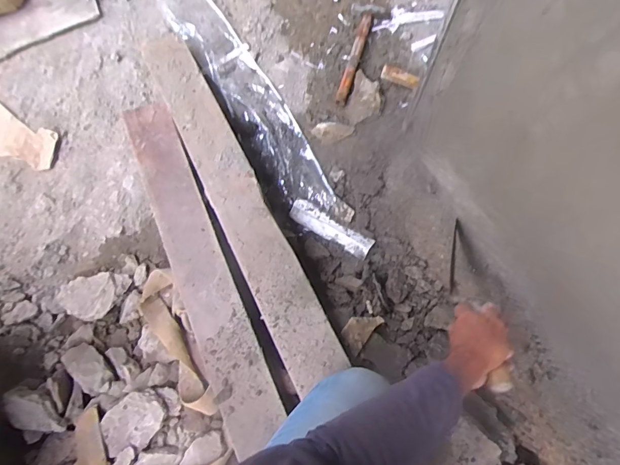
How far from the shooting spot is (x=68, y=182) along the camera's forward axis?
1.073m

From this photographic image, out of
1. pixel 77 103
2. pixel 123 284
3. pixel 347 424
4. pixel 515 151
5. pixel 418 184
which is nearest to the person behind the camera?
pixel 347 424

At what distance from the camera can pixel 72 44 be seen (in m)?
1.180

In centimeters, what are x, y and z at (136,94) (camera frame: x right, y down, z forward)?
(-47.9, -38.0, 110.8)

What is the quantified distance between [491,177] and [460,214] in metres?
0.134

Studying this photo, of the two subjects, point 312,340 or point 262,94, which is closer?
point 312,340

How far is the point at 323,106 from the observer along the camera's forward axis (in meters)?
1.026

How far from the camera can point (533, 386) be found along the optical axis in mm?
681

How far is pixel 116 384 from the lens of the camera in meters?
0.863

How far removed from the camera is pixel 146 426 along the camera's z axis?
32.04 inches

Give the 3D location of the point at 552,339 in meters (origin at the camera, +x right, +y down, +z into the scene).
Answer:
(0.349, 0.155, 0.580)

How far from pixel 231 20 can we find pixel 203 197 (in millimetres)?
541

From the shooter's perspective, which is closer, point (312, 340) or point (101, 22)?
point (312, 340)

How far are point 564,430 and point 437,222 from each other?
406 mm

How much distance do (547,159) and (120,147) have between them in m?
1.008

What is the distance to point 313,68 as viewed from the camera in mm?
1038

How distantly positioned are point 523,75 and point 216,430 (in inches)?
31.56

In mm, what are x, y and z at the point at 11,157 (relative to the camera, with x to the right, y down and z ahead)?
(-846, -212, 1139)

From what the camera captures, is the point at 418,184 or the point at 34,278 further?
the point at 34,278

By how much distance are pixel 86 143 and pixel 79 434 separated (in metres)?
0.717

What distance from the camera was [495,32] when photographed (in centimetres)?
43.7

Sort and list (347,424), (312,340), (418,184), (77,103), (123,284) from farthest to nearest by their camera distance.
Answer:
(77,103) > (123,284) > (418,184) > (312,340) > (347,424)

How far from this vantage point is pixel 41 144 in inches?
45.61
